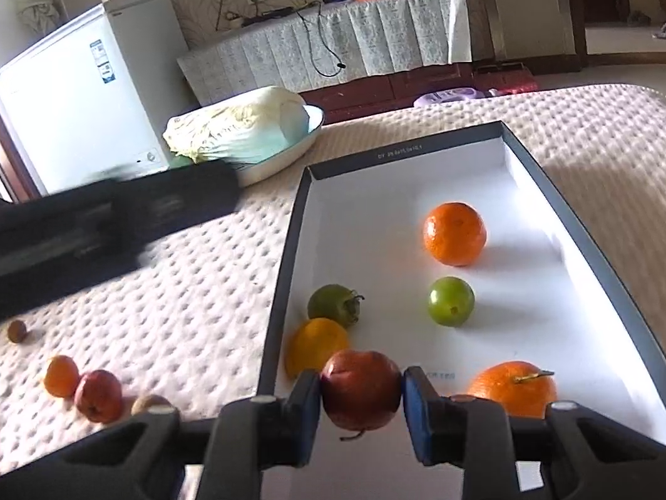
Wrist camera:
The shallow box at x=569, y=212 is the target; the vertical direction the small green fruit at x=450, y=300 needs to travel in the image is up.
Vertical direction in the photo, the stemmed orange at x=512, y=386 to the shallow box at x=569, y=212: up.
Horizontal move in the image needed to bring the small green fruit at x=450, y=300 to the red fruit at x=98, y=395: left.
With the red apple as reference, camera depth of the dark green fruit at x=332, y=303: farther.
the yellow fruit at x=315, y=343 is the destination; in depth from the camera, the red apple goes farther
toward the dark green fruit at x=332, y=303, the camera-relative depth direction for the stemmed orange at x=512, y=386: farther
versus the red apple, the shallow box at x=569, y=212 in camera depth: farther
